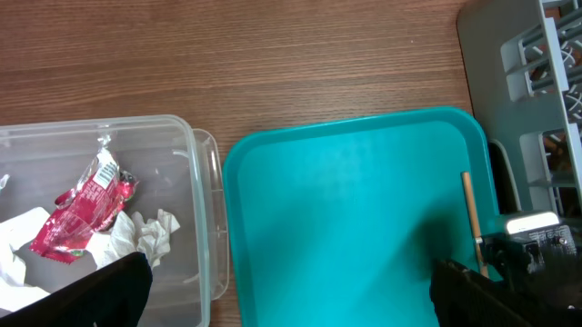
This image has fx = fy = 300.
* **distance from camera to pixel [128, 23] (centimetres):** 34.7
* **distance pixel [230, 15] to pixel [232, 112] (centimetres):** 11.7
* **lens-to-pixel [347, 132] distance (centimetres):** 34.4
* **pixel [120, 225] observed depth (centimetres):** 28.1
